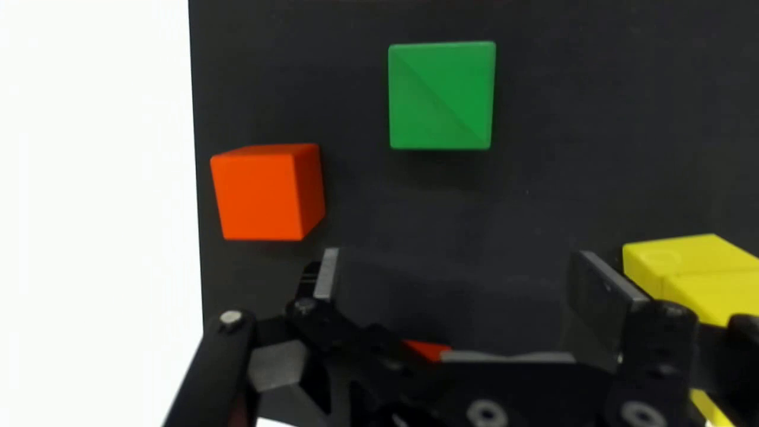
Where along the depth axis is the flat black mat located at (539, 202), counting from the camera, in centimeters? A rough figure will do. approximately 25 cm
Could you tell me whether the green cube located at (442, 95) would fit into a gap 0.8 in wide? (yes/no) no
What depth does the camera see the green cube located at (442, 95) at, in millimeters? approximately 193 mm
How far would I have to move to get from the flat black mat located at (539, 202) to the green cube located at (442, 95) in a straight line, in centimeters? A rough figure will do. approximately 10 cm
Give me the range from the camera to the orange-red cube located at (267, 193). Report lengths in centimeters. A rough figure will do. approximately 22 cm
